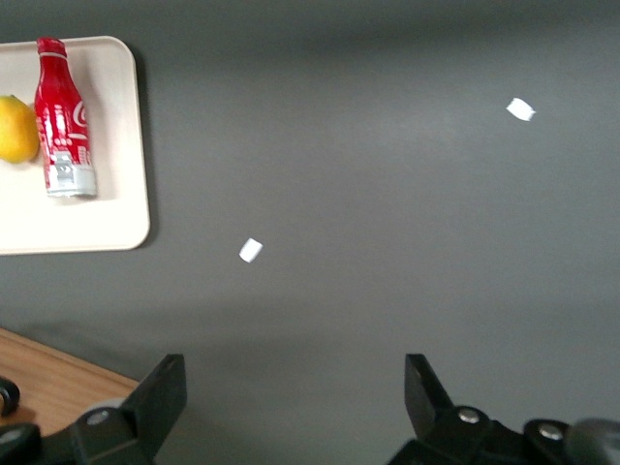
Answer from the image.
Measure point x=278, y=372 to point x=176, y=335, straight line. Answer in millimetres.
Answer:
My estimate is 145 mm.
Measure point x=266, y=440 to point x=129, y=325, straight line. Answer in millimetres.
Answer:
My estimate is 244 mm.
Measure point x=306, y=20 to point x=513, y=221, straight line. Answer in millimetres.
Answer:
My estimate is 361 mm.
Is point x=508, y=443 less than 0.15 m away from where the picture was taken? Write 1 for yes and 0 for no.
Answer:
1
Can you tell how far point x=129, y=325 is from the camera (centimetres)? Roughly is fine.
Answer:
Roughly 50 cm from the viewpoint.
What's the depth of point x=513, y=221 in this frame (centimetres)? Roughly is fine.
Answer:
It's 47 cm away.
